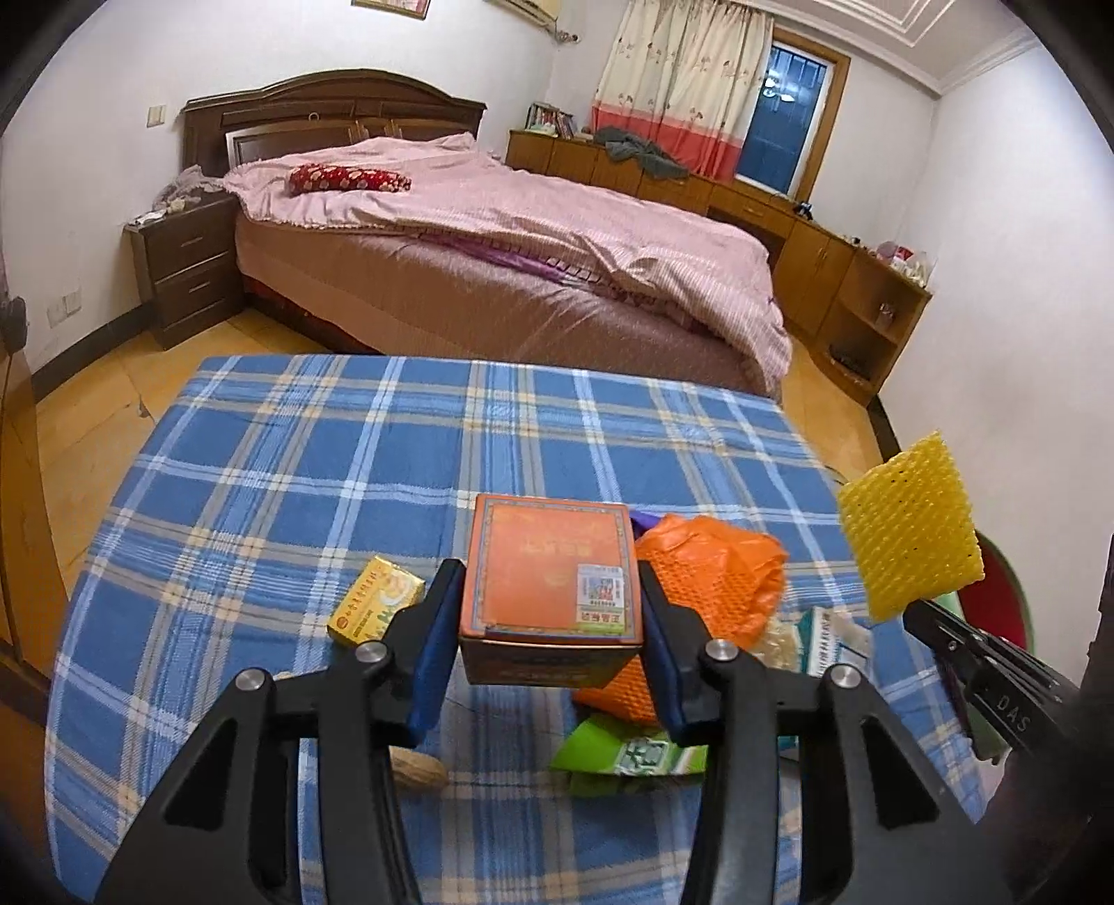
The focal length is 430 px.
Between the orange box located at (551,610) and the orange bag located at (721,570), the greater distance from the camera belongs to the orange bag.
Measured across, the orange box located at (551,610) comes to 4.2 cm.
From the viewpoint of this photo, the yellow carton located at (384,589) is 16.8 cm away.
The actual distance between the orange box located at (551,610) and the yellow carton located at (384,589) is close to 10.4 cm.
